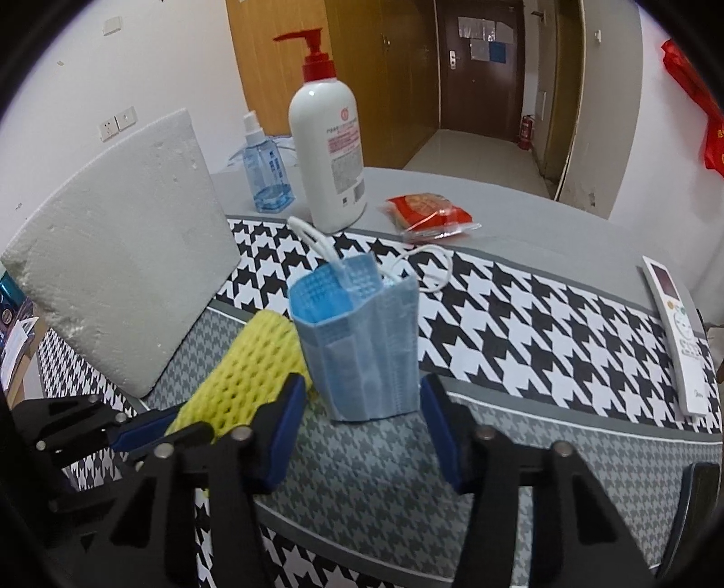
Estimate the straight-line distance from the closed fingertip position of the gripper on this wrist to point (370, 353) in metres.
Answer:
0.035

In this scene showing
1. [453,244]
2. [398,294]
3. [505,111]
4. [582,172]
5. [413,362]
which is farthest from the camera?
[505,111]

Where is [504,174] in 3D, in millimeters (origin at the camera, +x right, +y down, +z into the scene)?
(1224, -1152, 1973)

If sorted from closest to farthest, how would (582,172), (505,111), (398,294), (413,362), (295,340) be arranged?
(398,294), (413,362), (295,340), (582,172), (505,111)

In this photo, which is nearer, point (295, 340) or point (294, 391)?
point (294, 391)

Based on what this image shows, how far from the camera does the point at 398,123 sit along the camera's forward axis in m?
1.738

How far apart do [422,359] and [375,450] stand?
0.064m

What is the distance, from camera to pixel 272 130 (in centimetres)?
126.2

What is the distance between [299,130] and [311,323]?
185 millimetres

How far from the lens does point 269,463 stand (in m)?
0.068

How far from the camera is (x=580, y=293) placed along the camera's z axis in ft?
0.613

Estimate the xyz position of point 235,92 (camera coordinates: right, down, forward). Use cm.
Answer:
(-69.2, -116.8, 104.5)

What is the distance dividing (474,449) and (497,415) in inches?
3.29

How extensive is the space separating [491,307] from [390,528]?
16.0 centimetres

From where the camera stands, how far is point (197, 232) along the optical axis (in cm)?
18.3

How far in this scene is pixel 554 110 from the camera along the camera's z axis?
1432 millimetres

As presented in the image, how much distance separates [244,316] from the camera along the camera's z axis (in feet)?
0.683

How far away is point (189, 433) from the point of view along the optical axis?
4.33 inches

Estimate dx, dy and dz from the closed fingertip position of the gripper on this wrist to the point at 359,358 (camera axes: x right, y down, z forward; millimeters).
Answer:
(-2, -18, -30)

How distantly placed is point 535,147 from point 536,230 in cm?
312.2

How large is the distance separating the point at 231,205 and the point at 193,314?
220 millimetres

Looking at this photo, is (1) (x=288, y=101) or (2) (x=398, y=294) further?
(1) (x=288, y=101)

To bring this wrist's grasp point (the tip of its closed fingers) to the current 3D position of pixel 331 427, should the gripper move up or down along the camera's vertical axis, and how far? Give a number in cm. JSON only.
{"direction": "down", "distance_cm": 3.1}

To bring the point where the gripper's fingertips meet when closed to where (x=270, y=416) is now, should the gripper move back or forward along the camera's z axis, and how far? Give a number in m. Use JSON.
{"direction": "back", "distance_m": 0.043}

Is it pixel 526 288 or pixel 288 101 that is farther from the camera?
pixel 288 101

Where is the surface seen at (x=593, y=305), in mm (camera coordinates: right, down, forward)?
(197, -2, 176)

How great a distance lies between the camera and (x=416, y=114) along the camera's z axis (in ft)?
6.729
